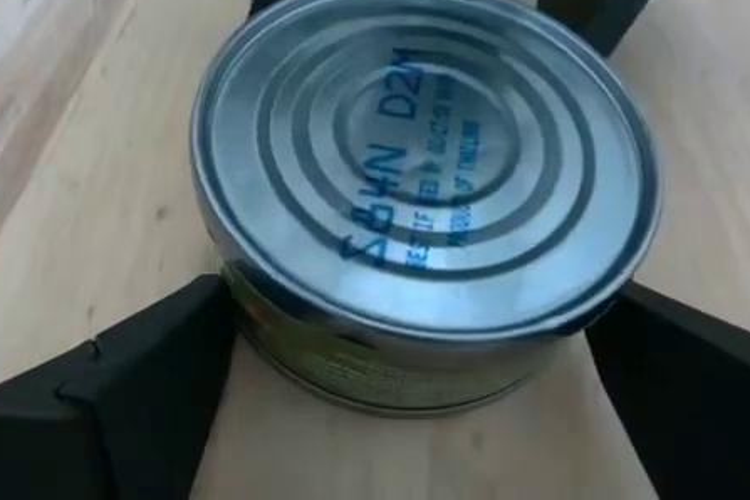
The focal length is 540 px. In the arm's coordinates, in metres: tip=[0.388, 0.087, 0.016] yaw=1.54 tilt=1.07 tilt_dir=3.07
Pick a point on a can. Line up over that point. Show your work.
Can: at (425, 163)
Going straight down, the gripper lands at: (407, 292)
Gap right in the image: about -0.001 m
Gap up in the image: about 0.005 m
Image right, in the arm's axes = (cos(yaw), sin(yaw)) = (cos(1.54), sin(1.54)) = (0.031, 1.000)
Image up, in the arm's axes = (-sin(yaw), cos(yaw)) = (-1.000, 0.031)
Move = gap right * image right + gap up * image up = -0.001 * (0.031, 1.000) + 0.005 * (-1.000, 0.031) = (-0.005, -0.001) m
New position = tip + move = (0.388, 0.087) + (-0.005, -0.001) = (0.383, 0.086) m
Distance to move = sqrt((-0.005)^2 + (-0.001)^2) = 0.005 m
Lined up to begin with (within 0.02 m)? 0.005 < 0.02, so yes
